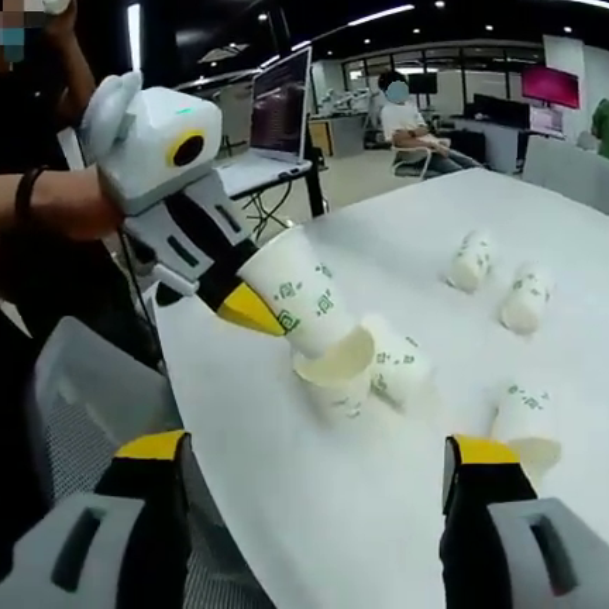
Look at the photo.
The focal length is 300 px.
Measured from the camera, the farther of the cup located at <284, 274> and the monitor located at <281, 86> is the monitor.
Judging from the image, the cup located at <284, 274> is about 0.082 m long.
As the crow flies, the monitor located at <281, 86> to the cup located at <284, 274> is 0.573 m.
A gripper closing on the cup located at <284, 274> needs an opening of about 0.047 m.
